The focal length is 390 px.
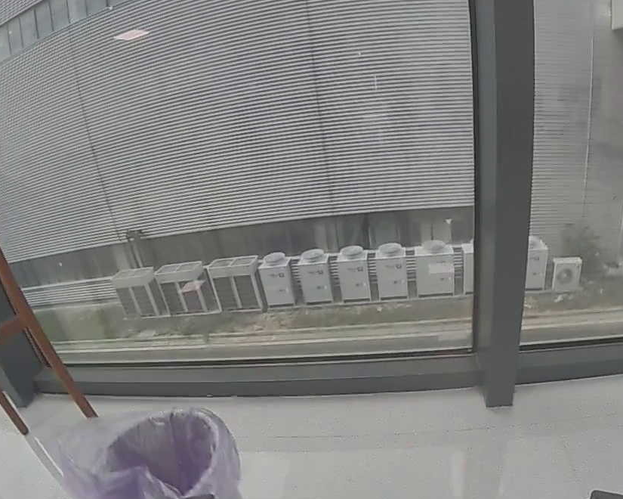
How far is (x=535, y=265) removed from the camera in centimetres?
80.8

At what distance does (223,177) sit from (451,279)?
0.565 m

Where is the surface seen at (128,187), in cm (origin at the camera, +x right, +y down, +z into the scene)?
(-44.6, -15.4, 95.2)

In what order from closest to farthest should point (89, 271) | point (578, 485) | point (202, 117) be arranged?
point (578, 485), point (202, 117), point (89, 271)

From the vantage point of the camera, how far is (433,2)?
2.229ft

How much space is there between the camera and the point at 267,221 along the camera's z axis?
909mm

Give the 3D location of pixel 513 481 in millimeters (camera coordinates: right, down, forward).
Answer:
(366, 434, 587)

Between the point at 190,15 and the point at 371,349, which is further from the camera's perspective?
the point at 371,349

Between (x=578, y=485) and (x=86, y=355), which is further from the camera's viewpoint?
(x=86, y=355)

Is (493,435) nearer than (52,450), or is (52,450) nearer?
(493,435)

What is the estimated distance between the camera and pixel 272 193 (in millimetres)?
881

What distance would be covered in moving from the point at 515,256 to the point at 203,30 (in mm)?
771

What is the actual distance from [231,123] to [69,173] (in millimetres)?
479

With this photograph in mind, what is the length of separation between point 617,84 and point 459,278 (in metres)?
0.556

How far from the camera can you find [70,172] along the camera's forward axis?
0.977 meters

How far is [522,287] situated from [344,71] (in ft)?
1.801

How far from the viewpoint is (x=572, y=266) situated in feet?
2.582

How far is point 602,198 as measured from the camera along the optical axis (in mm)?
721

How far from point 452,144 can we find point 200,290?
0.696 metres

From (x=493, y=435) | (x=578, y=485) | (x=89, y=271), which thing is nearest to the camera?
(x=578, y=485)

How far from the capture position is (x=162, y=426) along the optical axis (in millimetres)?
645

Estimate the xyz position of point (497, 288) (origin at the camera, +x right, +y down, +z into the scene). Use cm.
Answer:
(34.4, 6.7, 67.6)

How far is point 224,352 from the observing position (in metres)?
1.070
